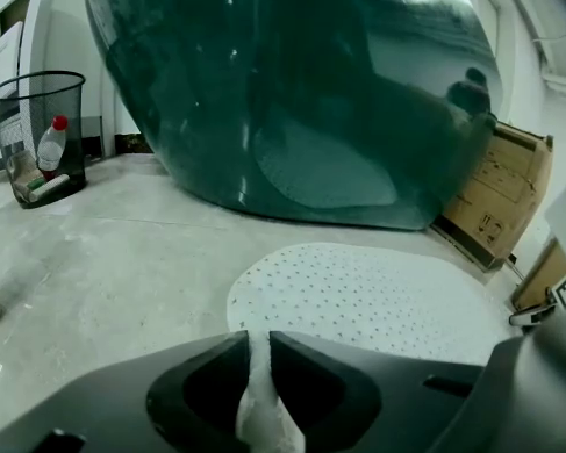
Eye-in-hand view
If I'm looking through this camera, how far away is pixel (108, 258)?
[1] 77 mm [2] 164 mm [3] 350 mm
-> 2
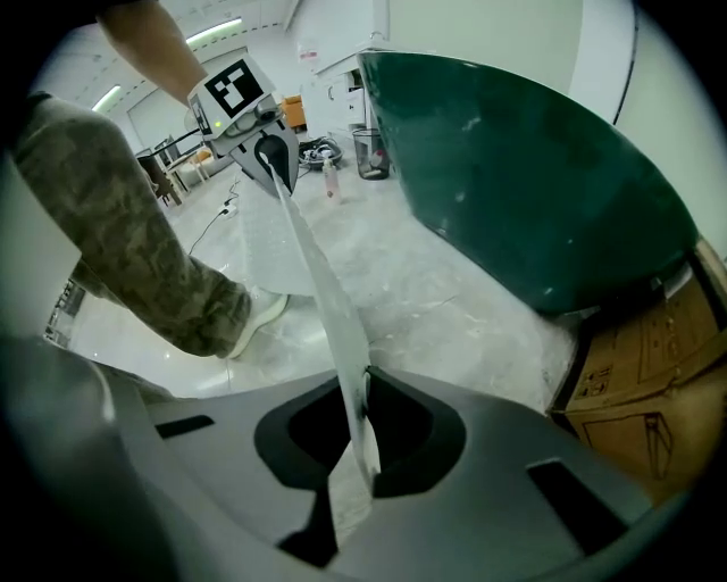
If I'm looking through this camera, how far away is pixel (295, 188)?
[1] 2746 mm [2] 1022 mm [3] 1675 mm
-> 2
